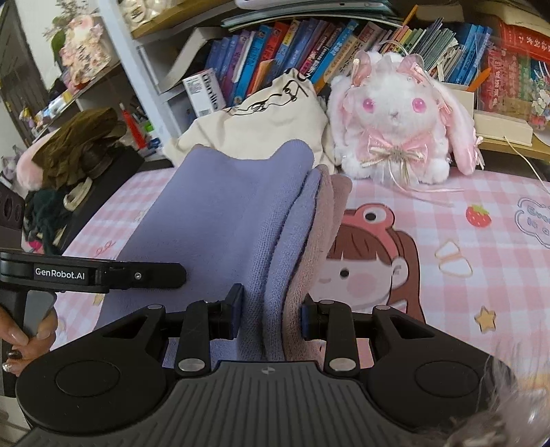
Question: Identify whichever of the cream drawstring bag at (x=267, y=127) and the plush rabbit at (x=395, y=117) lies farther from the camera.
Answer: cream drawstring bag

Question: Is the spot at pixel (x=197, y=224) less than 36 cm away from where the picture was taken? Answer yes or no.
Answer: yes

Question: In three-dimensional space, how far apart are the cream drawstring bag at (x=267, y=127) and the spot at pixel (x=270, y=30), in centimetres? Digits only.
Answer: 18.6

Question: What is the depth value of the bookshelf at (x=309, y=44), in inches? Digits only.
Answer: 13.3

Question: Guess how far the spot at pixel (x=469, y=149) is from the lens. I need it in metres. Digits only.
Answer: 0.239

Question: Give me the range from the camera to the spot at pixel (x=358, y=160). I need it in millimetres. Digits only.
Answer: 321

